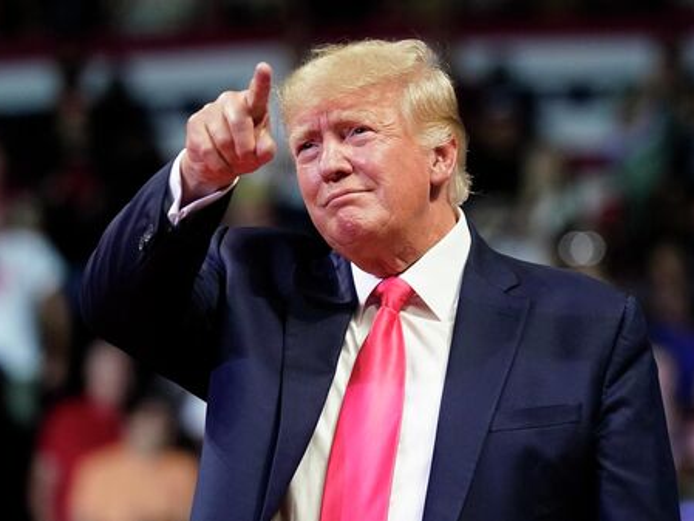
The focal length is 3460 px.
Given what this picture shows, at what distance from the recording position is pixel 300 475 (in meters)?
5.06

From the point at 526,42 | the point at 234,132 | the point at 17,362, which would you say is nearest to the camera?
the point at 234,132

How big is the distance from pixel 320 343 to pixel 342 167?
1.10ft

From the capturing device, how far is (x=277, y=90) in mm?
5329

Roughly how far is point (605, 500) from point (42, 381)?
10304 mm

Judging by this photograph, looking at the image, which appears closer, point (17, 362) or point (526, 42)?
point (17, 362)

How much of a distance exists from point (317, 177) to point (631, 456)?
606 millimetres

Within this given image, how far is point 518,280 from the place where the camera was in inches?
209

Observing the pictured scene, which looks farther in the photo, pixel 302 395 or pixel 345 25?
pixel 345 25

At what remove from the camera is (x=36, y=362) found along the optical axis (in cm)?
1542

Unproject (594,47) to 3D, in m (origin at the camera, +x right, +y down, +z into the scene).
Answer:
(1.40, -1.21, 19.63)

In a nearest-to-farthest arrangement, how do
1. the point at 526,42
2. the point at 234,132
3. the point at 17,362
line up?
the point at 234,132
the point at 17,362
the point at 526,42

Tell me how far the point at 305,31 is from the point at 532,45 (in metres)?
1.31

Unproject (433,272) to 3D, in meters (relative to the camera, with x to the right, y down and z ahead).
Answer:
(0.13, 0.02, 5.29)

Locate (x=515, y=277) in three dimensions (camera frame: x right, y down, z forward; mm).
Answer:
(259, 26, 5315)

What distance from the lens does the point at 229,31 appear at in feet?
68.4

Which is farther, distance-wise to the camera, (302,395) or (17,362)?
(17,362)

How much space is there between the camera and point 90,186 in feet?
57.3

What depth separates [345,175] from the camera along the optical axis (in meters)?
4.98

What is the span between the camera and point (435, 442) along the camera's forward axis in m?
4.98

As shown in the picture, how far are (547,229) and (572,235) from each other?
22.1 inches

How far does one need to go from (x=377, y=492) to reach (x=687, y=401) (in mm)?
9151

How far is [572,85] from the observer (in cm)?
1940
